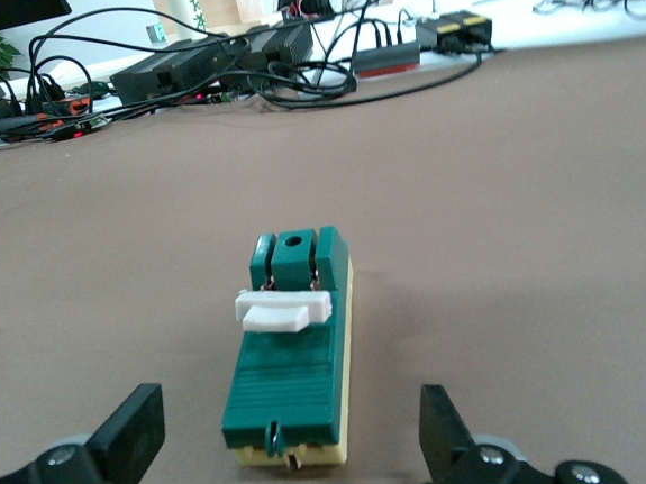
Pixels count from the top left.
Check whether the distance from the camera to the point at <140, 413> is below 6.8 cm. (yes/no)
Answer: no
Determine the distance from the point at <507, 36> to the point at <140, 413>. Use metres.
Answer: 0.730 m
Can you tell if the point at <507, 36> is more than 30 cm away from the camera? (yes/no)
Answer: yes
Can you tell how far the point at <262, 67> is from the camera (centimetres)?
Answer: 65.0 cm
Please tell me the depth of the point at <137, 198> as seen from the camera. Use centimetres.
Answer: 41.9 cm
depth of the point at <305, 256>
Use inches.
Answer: 8.1 in
